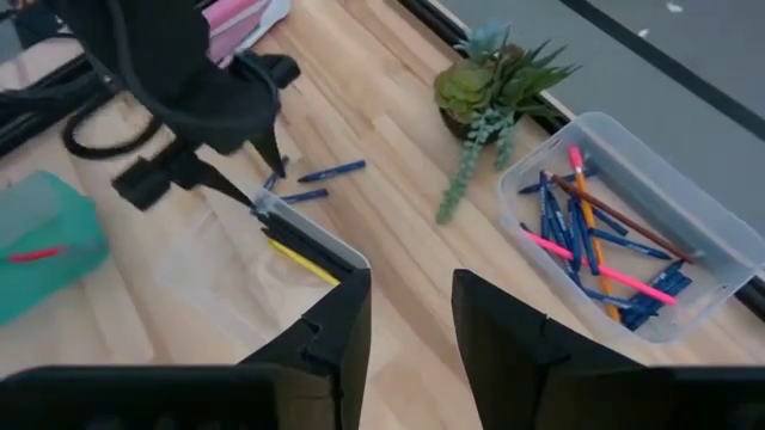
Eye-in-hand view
How far off is the yellow pencil located at (299, 258) from the hand's fingertips? Answer in cm. No need to be exact. Answer in a sentence.

The fingertips are 35cm from the yellow pencil located at (299, 258).

How far should I advance the hand so its fingertips are level with the blue pen located at (343, 169)? Answer in cm. No need to be exact. Answer in a sentence.

The blue pen located at (343, 169) is 38cm ahead.

From fingertips to the brown pencil located at (567, 186), what's the distance? Answer in cm. No need to be exact. Tell me briefly.

roughly 37cm

What is the potted succulent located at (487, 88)'s position relative to the fingertips, in the tool frame? Answer in cm. No need to be exact. Answer in a sentence.

10cm to the right, 4cm up and 34cm forward to get there.

aim check on the blue pen located at (343, 169), tolerance 4cm

No

